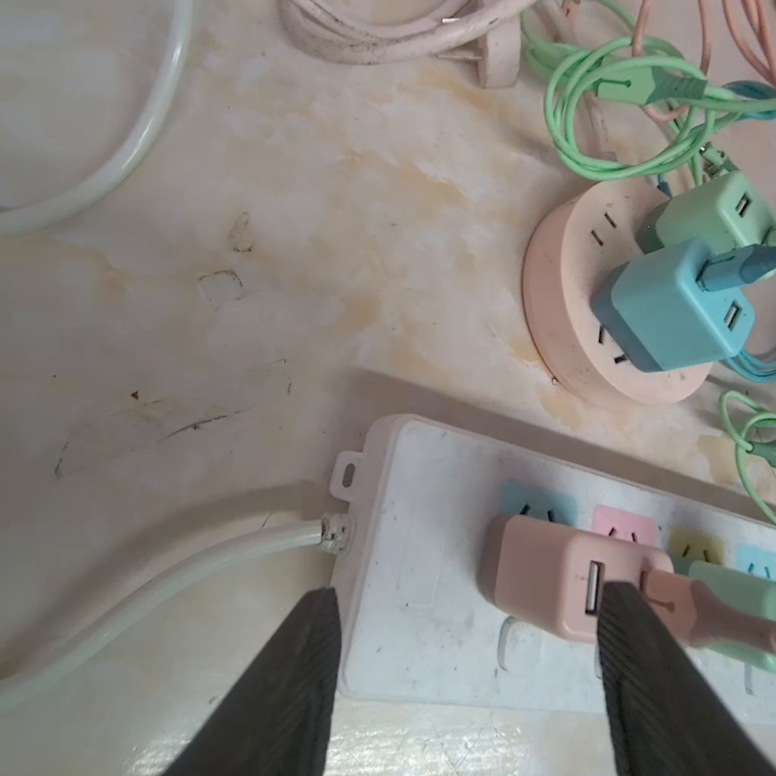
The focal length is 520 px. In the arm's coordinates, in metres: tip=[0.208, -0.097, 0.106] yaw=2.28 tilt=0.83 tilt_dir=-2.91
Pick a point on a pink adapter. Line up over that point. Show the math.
Pink adapter: pixel (552, 578)
Spot straight below the gripper: (351, 559)
Offset right in the image ~ 0.042 m
Offset up in the image ~ -0.002 m
Image right, in the arm's axes = (cos(yaw), sin(yaw)) = (cos(2.28), sin(2.28)) = (-0.651, 0.759)
Image up, in the arm's axes = (-sin(yaw), cos(yaw)) = (-0.759, -0.651)
Move = offset right * image right + offset up * image up = 0.042 * (-0.651, 0.759) + (-0.002) * (-0.759, -0.651) = (-0.026, 0.033) m
Goal = tip + move = (0.208, -0.097) + (-0.026, 0.033) = (0.182, -0.064) m
Distance to move = sqrt((-0.026)**2 + 0.033**2) = 0.042 m
Lined up before the move (within 0.02 m)? 0.042 >= 0.02, so no
